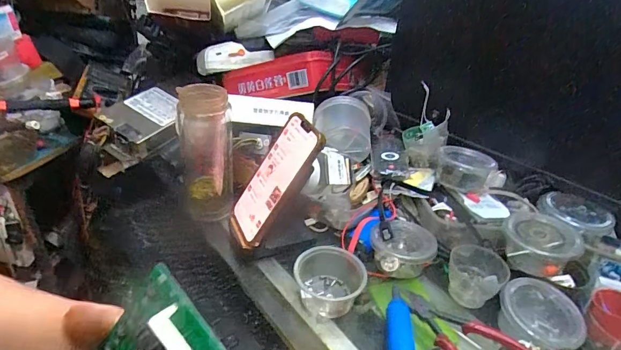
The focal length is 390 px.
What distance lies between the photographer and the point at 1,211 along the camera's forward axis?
621mm

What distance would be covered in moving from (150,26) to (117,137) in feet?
0.742

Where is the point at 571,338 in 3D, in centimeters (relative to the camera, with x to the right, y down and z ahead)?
(25.2, 15.8, 37.9)

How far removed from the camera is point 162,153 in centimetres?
62.6

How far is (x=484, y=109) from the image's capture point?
0.655 metres

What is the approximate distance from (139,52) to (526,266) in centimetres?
77.9

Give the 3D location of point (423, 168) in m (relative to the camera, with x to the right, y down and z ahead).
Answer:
(0.163, -0.010, 0.568)

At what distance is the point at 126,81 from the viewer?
0.842 meters

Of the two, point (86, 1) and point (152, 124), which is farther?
point (86, 1)

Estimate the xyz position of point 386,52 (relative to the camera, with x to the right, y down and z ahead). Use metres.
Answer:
(0.122, -0.197, 0.634)

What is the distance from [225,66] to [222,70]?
10mm

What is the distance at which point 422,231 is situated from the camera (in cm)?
49.4

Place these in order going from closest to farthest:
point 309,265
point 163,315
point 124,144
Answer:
point 163,315 < point 309,265 < point 124,144

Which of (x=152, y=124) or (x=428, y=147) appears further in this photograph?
(x=152, y=124)

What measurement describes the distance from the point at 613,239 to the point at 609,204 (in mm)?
48

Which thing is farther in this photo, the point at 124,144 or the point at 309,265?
the point at 124,144

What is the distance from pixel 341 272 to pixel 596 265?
29.5cm

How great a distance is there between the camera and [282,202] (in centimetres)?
46.3

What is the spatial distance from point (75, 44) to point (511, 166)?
880 mm

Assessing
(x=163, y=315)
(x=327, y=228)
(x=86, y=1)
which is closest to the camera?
(x=163, y=315)

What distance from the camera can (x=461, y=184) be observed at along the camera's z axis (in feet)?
1.708

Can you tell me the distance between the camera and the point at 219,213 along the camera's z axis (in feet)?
1.749

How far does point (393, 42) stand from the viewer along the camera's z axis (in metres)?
0.626
